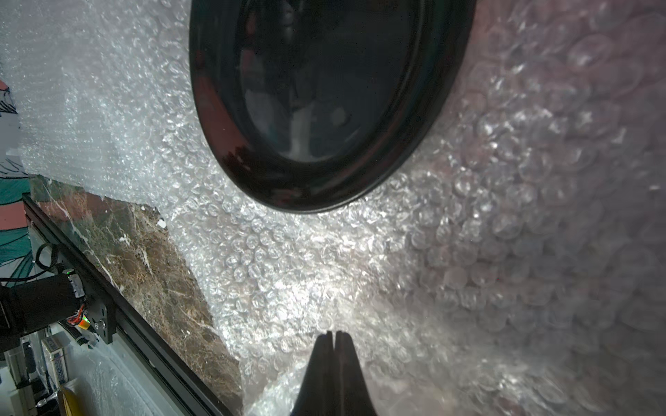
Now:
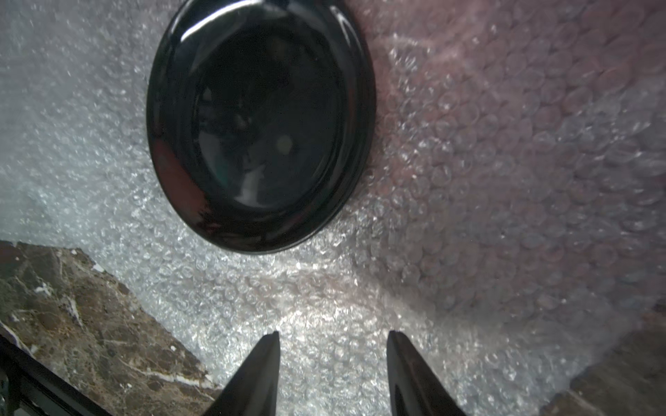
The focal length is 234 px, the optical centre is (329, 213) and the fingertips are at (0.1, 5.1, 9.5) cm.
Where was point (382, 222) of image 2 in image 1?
[434, 209]
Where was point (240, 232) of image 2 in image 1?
[269, 181]
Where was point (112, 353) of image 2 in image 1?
[175, 302]
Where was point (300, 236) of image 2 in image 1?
[330, 202]
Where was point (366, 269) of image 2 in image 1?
[400, 258]
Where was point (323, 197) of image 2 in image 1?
[360, 161]
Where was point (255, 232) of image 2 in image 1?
[283, 185]
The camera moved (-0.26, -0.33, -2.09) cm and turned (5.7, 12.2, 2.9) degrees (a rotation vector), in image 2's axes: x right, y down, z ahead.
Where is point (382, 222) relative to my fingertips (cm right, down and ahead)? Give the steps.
Same point in image 1: (434, 209)
Lens distortion: small
Corrected for the turn = (434, 209) rotated by (-5.7, -12.2, -2.9) degrees = (379, 228)
Parallax in y = 228 - 222 = 6 px, too small to triangulate
Depth by eye: about 13.4 cm
Right of the camera = (x - centre x) * depth / focal length = (382 - 329) * 13.4 / 234 = 3.0 cm
Down from the camera = (y - centre y) * depth / focal length = (222 - 213) * 13.4 / 234 = 0.5 cm
Offset = (right, down, depth) - fingertips = (3.0, 0.5, 13.4) - (0.1, 5.1, 9.5) = (2.9, -4.6, 3.9) cm
Between the fingers? no
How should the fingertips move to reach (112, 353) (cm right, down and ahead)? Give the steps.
Same point in image 1: (175, 302)
Lens distortion: small
Corrected for the turn = (175, 302) rotated by (-5.7, -12.2, -2.9) degrees = (86, 362)
Parallax in x = 86 - 112 = -26 px
Pixels from centre = 86 - 329 = -243 px
Depth = (focal length * move right - pixels from centre * move ahead) / parallax = (234 * (-0.26) - (-243) * (-2.09)) / (-26) = (-60.84 - 507.87) / (-26) = -568.71 / (-26) = 21.9 cm
Right of the camera: about -20.4 cm
Down from the camera: about 12.3 cm
Offset = (right, down, depth) - fingertips = (-20.4, 12.3, 21.9) - (0.1, 5.1, 9.5) = (-20.5, 7.2, 12.4) cm
Between the fingers? no
